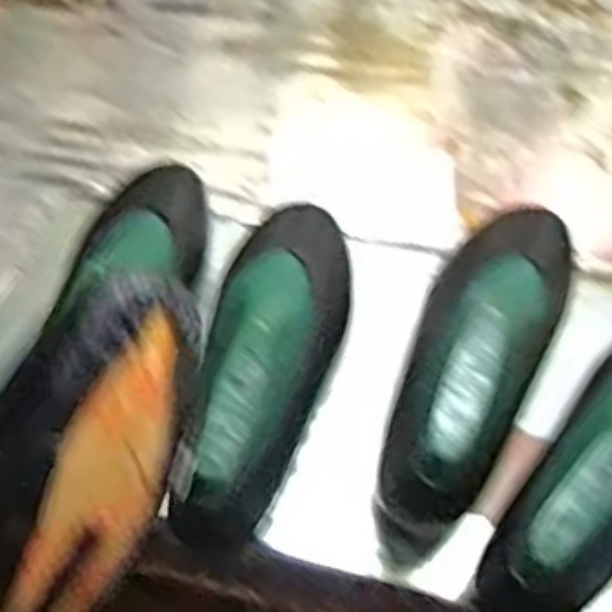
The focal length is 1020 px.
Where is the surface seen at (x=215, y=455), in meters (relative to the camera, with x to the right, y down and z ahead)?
(-0.044, 0.073, 0.490)

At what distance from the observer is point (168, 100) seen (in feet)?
2.620

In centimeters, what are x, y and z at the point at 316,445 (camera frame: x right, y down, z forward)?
(0.6, 8.6, 63.0)

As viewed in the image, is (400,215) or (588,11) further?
(588,11)

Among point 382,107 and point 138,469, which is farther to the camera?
point 382,107

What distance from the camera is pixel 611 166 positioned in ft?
2.545

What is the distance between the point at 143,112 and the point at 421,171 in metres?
0.216

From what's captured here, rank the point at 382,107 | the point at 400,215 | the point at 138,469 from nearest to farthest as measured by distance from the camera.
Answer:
the point at 138,469
the point at 400,215
the point at 382,107

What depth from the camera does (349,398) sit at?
0.645 metres

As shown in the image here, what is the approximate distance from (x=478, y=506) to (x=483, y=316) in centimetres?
10.6

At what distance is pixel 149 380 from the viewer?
35.1cm

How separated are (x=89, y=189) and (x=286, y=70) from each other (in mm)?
228

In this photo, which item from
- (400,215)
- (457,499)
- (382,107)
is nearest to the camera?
(457,499)

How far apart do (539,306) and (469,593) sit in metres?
0.170

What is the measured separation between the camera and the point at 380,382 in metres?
0.650

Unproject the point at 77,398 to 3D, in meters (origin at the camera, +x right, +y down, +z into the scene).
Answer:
(-0.076, 0.031, 0.332)

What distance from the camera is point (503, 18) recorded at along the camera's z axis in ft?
2.847

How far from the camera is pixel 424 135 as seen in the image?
2.597 feet

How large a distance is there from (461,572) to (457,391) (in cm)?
11.8

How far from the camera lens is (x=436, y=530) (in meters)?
0.566

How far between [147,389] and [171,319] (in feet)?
0.084

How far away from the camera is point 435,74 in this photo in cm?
82.8
